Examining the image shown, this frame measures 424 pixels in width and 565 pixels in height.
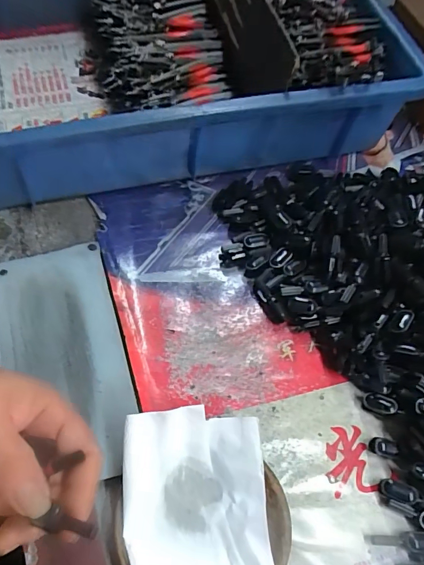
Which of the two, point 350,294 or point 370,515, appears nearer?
point 370,515

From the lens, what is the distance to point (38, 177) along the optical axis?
353 mm

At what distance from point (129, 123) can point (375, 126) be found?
237mm

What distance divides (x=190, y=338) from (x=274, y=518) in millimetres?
147

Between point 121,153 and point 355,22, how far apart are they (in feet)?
0.831

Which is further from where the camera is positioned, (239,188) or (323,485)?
(239,188)

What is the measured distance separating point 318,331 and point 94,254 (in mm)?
201

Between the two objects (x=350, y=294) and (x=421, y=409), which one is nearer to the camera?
(x=421, y=409)

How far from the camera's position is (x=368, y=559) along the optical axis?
0.818ft

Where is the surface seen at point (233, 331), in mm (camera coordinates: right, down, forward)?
(16, 45, 335)

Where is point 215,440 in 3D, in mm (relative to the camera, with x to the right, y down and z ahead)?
(2, 112, 264)

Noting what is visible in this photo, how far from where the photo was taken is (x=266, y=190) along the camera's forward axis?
0.415 metres

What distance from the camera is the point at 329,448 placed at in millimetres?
289

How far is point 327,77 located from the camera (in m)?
0.390

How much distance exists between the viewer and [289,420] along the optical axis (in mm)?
297

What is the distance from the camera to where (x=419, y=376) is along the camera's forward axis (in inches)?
11.66

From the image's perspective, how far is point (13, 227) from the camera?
0.372 metres

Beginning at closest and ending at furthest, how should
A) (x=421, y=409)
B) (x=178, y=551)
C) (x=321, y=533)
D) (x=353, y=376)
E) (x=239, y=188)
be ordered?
(x=178, y=551)
(x=321, y=533)
(x=421, y=409)
(x=353, y=376)
(x=239, y=188)

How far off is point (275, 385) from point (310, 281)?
92 millimetres

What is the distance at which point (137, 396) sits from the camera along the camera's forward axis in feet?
0.950

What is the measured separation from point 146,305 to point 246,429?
13.4 centimetres

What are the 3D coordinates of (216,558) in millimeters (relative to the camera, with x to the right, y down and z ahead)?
(3, 176, 226)

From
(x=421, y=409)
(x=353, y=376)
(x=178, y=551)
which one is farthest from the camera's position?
(x=353, y=376)
